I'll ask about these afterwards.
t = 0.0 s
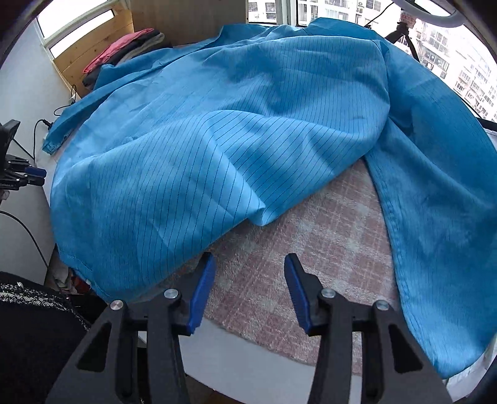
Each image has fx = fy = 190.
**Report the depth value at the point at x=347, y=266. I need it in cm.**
14.4 cm

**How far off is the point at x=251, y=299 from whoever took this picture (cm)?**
14.9 cm

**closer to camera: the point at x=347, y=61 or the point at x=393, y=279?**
the point at x=393, y=279

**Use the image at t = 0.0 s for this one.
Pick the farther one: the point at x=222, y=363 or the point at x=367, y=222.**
the point at x=367, y=222

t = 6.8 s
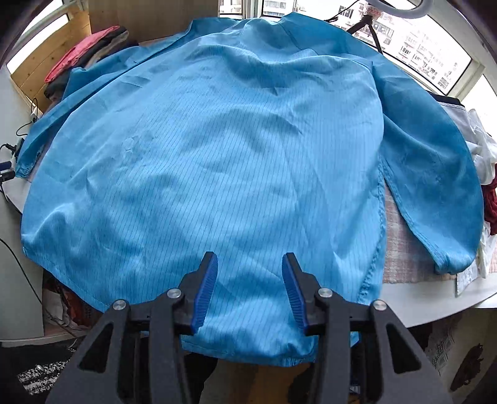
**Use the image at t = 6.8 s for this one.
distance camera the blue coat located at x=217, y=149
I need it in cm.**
21.0 cm

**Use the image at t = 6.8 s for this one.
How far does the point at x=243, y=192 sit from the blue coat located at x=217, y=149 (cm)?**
6.4 cm

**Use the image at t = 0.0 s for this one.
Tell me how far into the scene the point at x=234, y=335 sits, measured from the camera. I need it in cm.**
13.7 cm

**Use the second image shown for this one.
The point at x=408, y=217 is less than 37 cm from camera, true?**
yep

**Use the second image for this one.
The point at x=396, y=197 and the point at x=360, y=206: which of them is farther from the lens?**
the point at x=396, y=197

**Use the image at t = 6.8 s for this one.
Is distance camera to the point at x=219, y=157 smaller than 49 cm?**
yep

